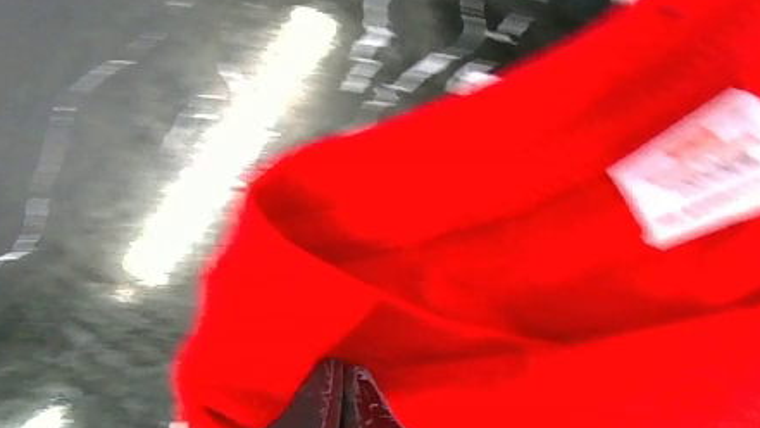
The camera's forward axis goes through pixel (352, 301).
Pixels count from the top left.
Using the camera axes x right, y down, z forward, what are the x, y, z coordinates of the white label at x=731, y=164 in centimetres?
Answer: 6.4, -2.3, 11.3
